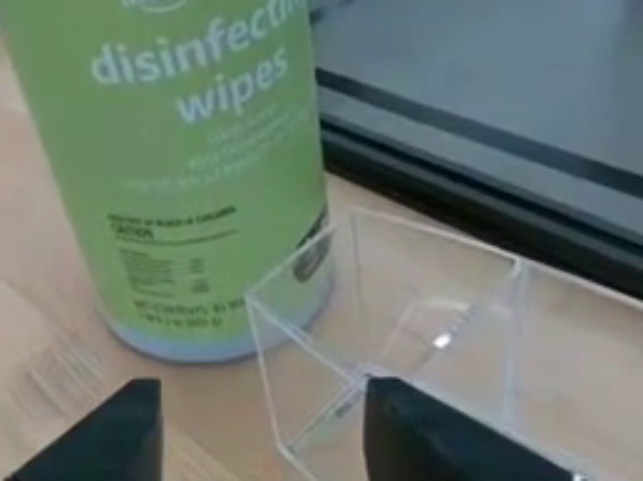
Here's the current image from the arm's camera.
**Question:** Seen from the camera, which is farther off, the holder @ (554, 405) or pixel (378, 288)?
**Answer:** Pixel (378, 288)

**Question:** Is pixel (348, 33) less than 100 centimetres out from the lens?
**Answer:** No

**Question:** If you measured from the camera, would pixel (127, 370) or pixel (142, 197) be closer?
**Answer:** Pixel (142, 197)

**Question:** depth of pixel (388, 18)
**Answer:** 248.9 centimetres

